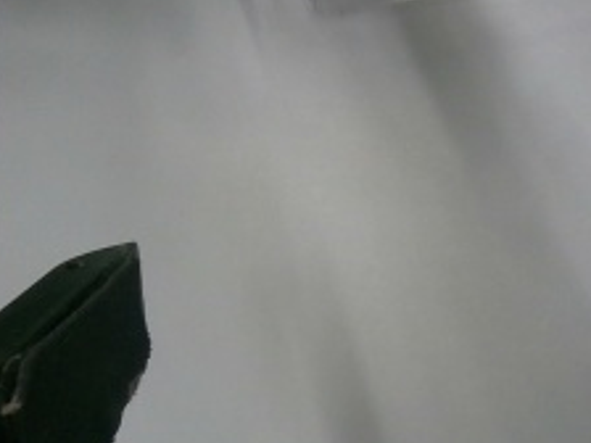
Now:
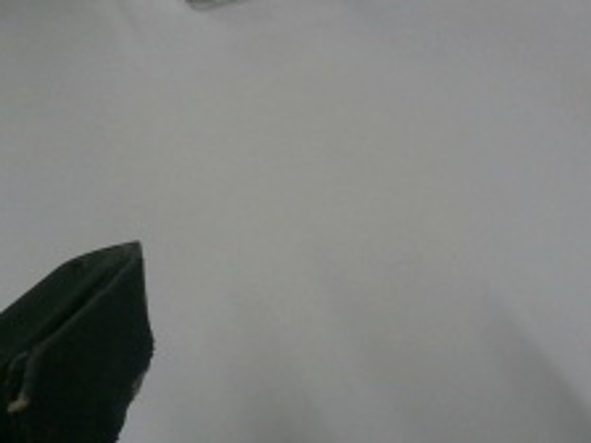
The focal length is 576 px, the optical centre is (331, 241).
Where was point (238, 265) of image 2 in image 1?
[322, 359]
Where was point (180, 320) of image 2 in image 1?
[258, 413]
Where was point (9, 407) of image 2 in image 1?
on the gripper
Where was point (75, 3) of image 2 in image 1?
out of view
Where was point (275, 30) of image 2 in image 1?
[404, 61]
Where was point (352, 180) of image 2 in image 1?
[453, 277]
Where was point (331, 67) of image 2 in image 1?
[456, 121]
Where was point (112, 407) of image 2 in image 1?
on the gripper
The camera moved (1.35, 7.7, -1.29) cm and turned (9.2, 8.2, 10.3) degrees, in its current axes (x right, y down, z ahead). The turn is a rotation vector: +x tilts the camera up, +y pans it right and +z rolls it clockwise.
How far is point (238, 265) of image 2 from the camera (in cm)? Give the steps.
Same point in image 1: (322, 359)
Lens distortion: small
Corrected for the turn = (322, 359) rotated by (-9.2, -8.2, -10.3) degrees = (268, 468)
Disparity in y = 468 − 265 = 203 px
Pixels from centre = 468 − 241 = 227 px
Depth = (focal length × move down − pixels from centre × move ahead) / disparity = (576 × 7.7 − 227 × (-1.29)) / 203 = (4435.2 − (-292.83)) / 203 = 4728.03 / 203 = 23.3 cm
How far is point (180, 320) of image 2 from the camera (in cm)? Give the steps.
Same point in image 1: (258, 413)
Lens distortion: small
Corrected for the turn = (258, 413) rotated by (-9.2, -8.2, -10.3) degrees = (209, 545)
Disparity in y = 545 − 320 = 225 px
Pixels from centre = 545 − 241 = 304 px
Depth = (focal length × move down − pixels from centre × move ahead) / disparity = (576 × 7.7 − 304 × (-1.29)) / 225 = (4435.2 − (-392.16)) / 225 = 4827.36 / 225 = 21.5 cm
